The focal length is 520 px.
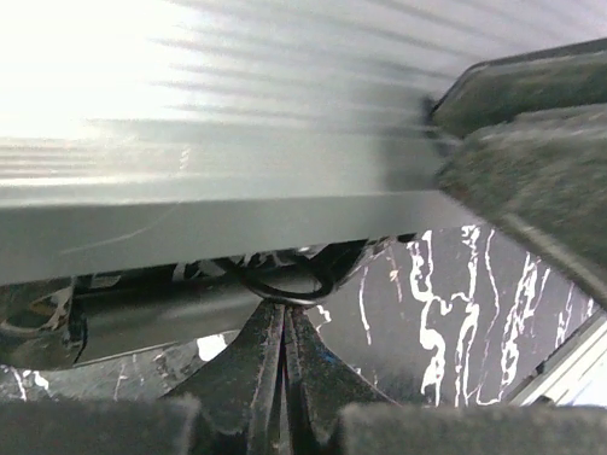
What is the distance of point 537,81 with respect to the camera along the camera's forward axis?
92 mm

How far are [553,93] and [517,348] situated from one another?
36.7cm

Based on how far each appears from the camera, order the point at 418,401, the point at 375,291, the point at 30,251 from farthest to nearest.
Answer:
the point at 418,401 → the point at 375,291 → the point at 30,251

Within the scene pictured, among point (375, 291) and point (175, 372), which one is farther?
point (375, 291)

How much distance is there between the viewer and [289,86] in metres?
0.08

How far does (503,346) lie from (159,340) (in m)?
0.31

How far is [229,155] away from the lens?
2.86 inches

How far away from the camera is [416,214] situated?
110 mm

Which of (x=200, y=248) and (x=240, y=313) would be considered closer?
(x=200, y=248)

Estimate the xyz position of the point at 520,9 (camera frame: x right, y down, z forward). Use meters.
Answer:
(0.048, -0.048, 0.118)

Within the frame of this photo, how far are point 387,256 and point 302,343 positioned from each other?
170 mm

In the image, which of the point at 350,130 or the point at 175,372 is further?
the point at 175,372

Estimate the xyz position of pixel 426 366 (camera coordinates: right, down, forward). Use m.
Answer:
(0.076, 0.086, 0.323)

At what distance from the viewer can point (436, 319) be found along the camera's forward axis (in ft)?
1.04

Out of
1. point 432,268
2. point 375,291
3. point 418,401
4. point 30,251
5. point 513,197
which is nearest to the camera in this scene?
point 30,251

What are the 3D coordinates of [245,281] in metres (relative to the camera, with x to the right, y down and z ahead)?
(-0.020, 0.019, 0.182)

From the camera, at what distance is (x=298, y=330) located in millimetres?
118

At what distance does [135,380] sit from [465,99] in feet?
0.48

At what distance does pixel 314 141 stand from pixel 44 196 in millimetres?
41

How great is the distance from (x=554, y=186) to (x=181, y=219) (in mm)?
55

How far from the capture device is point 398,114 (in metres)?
0.10

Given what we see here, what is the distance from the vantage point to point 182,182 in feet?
0.22

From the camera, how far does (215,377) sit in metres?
0.09
